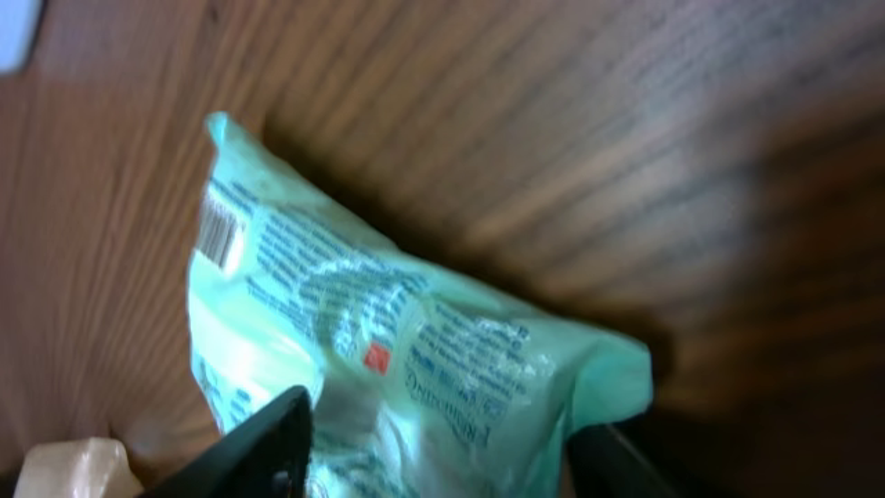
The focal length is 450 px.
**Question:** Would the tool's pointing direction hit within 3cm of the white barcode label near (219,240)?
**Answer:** no

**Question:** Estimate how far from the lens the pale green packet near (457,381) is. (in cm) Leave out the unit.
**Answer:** 8

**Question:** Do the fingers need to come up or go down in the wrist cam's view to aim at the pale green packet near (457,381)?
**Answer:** up

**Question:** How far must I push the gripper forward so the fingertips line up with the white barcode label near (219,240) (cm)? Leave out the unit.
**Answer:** 3

